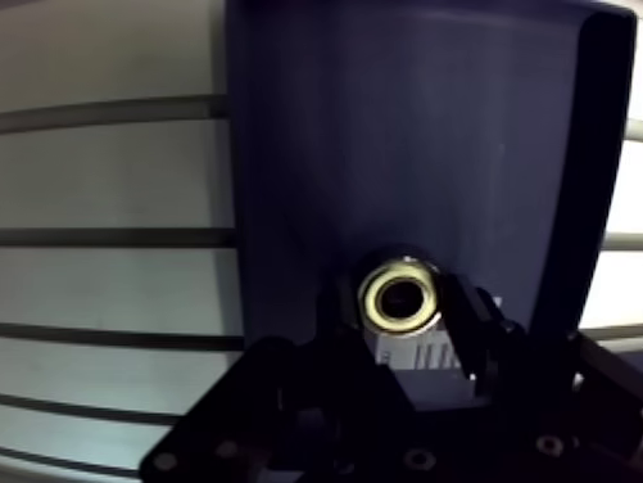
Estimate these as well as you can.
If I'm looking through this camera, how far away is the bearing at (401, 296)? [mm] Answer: 181 mm.
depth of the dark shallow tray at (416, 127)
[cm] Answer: 16.1 cm.
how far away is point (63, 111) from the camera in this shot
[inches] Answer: 6.4 in.
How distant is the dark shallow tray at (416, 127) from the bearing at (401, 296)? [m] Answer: 0.062 m.
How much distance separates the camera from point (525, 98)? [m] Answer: 0.156 m.
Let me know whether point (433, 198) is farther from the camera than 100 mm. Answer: Yes.
